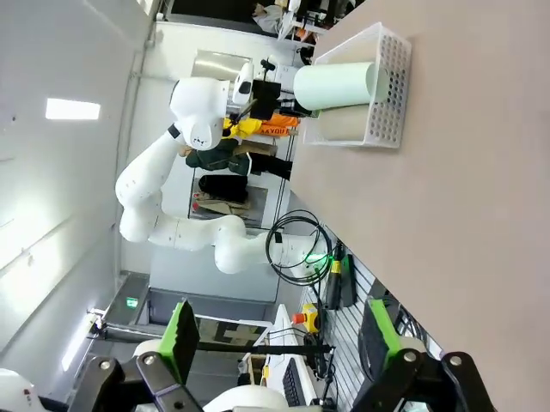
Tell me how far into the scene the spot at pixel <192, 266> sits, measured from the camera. 4.5m.
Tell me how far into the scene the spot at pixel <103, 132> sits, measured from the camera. 3.0m.
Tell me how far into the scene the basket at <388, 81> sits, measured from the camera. 0.4m.
